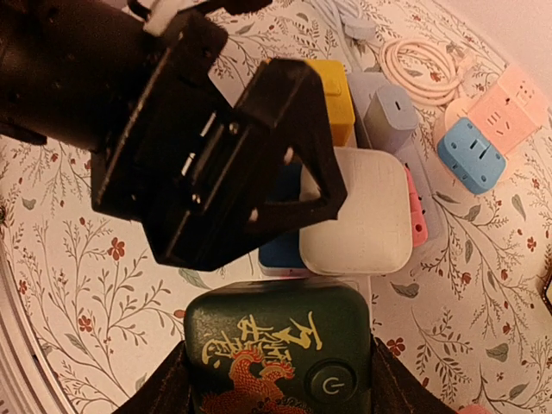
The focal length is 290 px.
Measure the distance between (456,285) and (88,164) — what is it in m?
0.379

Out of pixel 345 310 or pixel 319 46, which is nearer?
pixel 345 310

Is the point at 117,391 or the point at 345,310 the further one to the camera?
the point at 117,391

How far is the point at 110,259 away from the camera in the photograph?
9.09 inches

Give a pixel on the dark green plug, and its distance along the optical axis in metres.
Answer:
(276, 341), 0.076 metres

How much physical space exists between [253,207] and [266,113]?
27mm

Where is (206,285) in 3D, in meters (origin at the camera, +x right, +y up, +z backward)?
(-0.057, -0.064, -0.227)

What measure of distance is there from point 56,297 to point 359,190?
0.279m

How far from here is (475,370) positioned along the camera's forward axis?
203 millimetres

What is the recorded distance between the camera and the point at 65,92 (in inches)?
2.77

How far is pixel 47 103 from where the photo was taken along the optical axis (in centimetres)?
6.9

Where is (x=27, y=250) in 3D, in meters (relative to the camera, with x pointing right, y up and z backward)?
(-0.262, -0.048, -0.228)

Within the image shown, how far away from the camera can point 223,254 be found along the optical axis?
0.089m

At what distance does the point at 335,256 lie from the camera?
13.3cm

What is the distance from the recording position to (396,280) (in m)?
0.231

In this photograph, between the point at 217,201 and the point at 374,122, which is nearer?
the point at 217,201

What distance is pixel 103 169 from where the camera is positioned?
0.077 meters

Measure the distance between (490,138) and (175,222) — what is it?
0.985 ft
